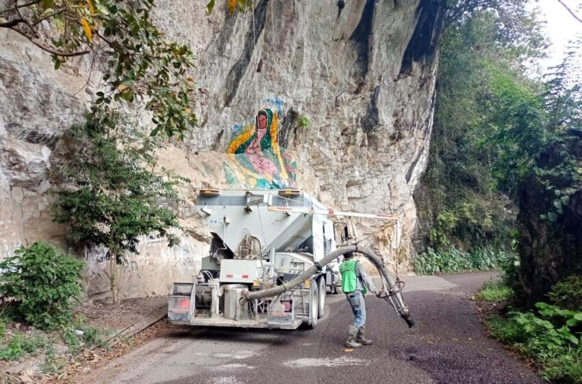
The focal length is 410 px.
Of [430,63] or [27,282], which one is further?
[430,63]

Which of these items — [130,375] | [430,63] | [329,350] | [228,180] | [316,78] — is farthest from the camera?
[430,63]

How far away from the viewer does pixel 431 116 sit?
2488 centimetres

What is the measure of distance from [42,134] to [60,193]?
144cm

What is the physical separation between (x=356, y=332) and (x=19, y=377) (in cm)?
452

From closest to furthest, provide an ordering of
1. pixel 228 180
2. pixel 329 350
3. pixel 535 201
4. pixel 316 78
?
pixel 329 350 → pixel 535 201 → pixel 228 180 → pixel 316 78

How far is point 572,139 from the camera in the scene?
24.1 feet

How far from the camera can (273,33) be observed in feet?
52.1

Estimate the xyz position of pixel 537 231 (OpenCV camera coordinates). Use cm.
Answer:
(453, 72, 752)

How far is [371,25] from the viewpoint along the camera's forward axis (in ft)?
63.6

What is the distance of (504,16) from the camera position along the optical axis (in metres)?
24.1

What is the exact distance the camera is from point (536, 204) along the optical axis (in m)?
7.64

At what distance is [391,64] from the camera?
21531mm

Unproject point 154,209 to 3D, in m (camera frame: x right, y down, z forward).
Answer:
(-2.88, 0.37, 8.63)

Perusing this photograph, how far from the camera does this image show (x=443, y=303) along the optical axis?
33.7 feet

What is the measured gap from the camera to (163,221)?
8.66 m

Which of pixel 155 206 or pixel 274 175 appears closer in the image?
pixel 155 206

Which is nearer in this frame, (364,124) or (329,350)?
(329,350)

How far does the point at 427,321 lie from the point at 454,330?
0.78 metres

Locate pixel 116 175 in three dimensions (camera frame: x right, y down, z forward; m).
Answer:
(-3.57, -0.34, 8.40)

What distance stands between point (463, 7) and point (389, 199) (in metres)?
11.5

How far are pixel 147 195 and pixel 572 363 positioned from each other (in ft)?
25.5

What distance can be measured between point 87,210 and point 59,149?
1786 millimetres
